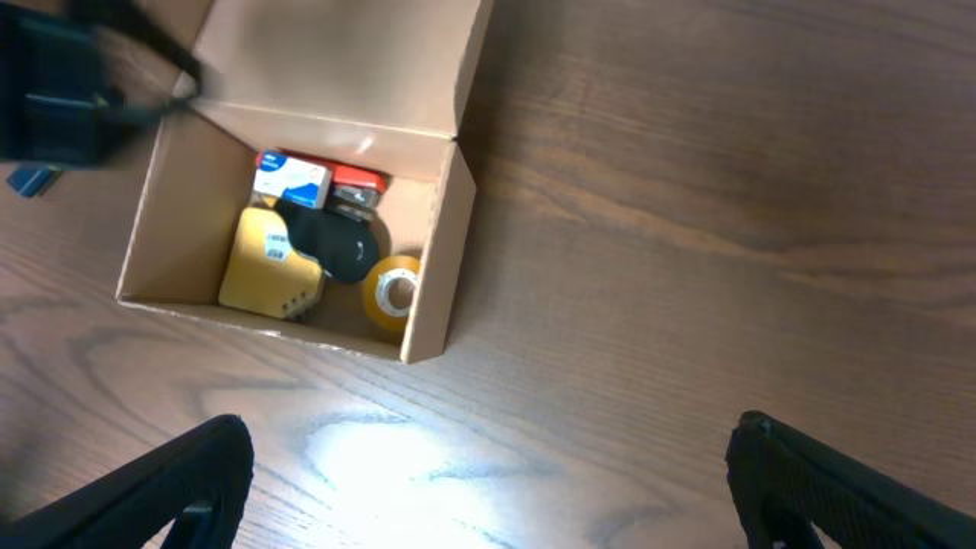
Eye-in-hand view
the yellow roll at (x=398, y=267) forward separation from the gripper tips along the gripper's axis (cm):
26.3
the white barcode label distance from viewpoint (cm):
38.4
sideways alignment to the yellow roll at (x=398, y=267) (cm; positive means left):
+6.4
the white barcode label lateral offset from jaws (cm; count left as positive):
+16.3
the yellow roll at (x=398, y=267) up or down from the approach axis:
down
